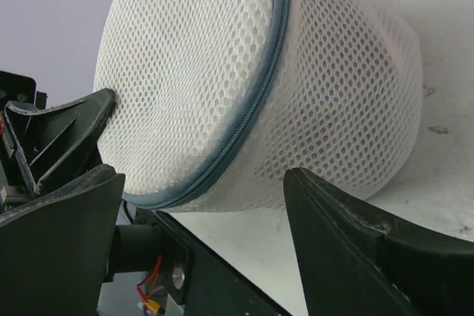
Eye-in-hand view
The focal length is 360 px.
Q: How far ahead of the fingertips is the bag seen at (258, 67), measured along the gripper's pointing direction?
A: Approximately 0.020 meters.
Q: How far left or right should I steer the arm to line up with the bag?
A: 0.021 meters right.
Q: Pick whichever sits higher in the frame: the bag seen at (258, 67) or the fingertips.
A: The bag seen at (258, 67).
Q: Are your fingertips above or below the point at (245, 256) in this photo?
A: Above.
